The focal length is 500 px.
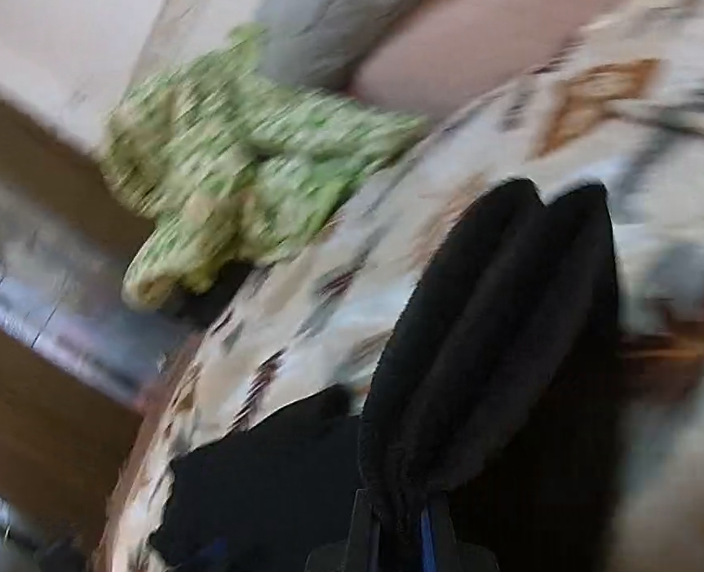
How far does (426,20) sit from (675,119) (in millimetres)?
452

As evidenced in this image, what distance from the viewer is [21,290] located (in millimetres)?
1210

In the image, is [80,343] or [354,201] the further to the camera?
[80,343]

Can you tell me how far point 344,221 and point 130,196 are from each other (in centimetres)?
50.4

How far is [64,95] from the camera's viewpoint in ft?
4.503

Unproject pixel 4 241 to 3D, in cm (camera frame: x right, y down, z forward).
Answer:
(-101.1, -17.8, 121.9)

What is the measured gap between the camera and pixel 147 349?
54.44 inches

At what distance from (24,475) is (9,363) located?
0.296 meters

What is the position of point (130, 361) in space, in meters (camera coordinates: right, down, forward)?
(-0.639, 0.195, 1.340)

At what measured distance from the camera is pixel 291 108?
76.9 cm

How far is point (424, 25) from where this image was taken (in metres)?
0.644

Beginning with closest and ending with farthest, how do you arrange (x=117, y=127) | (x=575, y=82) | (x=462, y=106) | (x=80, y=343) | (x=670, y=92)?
1. (x=670, y=92)
2. (x=575, y=82)
3. (x=462, y=106)
4. (x=117, y=127)
5. (x=80, y=343)

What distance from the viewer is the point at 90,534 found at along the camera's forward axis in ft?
3.571

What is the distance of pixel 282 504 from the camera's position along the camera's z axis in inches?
13.91

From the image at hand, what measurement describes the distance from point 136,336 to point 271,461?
1124 mm

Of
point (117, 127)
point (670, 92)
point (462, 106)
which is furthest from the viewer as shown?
point (117, 127)

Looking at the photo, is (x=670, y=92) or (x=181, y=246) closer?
(x=670, y=92)

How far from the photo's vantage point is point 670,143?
0.277m

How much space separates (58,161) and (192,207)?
950mm

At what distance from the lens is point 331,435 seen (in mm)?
361

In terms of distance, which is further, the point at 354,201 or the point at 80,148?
the point at 80,148

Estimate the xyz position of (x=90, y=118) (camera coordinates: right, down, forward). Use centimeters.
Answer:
(-84.9, -57.6, 143.3)

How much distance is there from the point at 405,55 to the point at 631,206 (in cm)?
51.3
